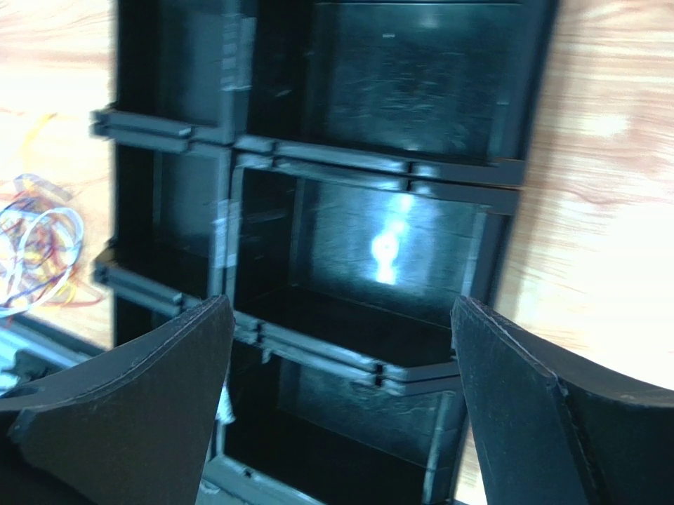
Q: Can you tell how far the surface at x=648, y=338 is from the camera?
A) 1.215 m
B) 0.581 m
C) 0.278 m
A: C)
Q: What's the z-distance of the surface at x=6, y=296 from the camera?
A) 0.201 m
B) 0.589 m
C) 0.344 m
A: B)
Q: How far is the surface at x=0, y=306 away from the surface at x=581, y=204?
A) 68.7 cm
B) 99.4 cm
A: A)
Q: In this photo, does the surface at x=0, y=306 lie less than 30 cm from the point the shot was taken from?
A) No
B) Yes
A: A)
